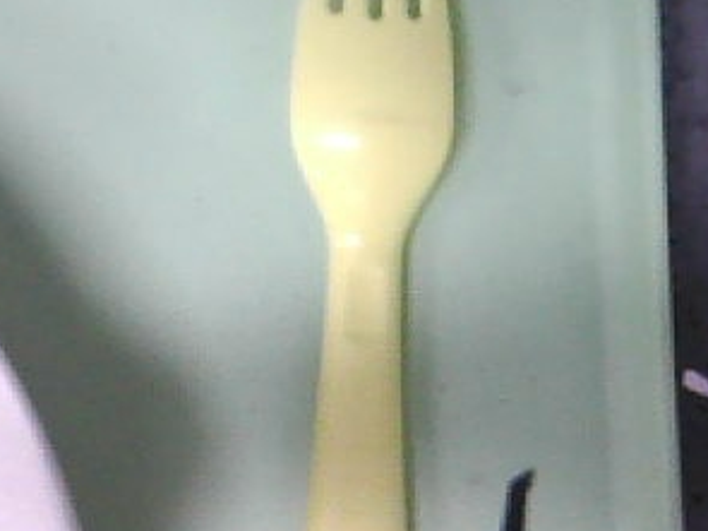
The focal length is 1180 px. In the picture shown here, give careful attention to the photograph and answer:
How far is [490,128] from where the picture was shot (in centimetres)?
19.6

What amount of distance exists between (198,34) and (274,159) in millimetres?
23

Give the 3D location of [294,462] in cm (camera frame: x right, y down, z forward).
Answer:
(-1.0, 3.3, 19.5)

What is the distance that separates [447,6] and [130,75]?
52mm

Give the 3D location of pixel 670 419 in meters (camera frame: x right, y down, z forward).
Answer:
(0.052, 0.025, 0.190)

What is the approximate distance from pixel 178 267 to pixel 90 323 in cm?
1.7

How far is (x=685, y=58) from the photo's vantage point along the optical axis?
0.655ft

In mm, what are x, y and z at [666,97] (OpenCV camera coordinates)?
(53, -29, 199)

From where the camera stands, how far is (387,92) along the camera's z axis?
190 millimetres

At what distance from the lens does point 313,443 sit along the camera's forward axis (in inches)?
7.69

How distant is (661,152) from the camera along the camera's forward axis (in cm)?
18.8

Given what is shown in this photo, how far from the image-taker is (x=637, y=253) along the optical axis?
191 mm

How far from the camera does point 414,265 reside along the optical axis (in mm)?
196

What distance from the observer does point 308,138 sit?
0.191 metres

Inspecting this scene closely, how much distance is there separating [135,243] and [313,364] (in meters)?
0.035

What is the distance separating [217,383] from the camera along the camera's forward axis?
0.642 feet

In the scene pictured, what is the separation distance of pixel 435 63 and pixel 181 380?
66mm

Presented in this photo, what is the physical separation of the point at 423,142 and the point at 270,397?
0.049 m
